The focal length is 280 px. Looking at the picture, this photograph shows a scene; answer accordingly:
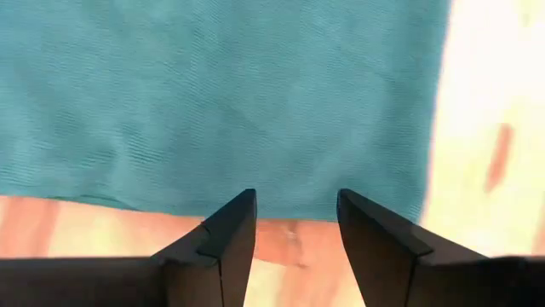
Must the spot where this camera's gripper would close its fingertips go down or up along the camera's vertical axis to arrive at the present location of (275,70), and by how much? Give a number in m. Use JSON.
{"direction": "up", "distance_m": 0.062}

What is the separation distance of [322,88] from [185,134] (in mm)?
73

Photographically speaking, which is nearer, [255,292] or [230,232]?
[230,232]

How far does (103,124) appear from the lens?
121mm

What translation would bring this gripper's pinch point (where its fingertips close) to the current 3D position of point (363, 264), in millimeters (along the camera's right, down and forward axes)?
(17, 14, -26)

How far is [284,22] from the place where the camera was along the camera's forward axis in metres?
0.139

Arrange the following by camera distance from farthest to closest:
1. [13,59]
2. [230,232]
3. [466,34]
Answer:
[466,34] > [13,59] > [230,232]

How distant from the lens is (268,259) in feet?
0.472

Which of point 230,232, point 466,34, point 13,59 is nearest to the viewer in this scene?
point 230,232

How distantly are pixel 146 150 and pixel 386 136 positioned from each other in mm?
122

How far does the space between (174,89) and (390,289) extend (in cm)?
11.6

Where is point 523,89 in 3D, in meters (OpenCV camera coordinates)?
(0.165, -0.044, 0.181)

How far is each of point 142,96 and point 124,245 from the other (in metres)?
0.069

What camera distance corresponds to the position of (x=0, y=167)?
0.374ft

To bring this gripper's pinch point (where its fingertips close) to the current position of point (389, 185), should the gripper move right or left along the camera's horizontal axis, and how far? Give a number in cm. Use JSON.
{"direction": "right", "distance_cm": 5.2}

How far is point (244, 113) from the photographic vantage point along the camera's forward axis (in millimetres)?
135

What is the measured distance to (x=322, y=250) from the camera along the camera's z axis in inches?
5.92

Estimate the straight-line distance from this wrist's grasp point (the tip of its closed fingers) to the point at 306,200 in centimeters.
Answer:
3.3

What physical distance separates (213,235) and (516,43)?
226mm

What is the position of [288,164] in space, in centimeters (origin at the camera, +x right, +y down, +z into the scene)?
(0.7, 0.4, 13.9)

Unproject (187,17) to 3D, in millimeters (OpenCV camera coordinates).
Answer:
(-41, -65, 128)

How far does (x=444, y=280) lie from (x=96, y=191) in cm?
13.2

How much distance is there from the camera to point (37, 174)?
0.383 ft

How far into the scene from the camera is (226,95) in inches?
5.23

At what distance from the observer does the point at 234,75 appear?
0.134m

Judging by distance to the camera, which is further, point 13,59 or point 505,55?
point 505,55

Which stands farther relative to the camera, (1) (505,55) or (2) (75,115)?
(1) (505,55)
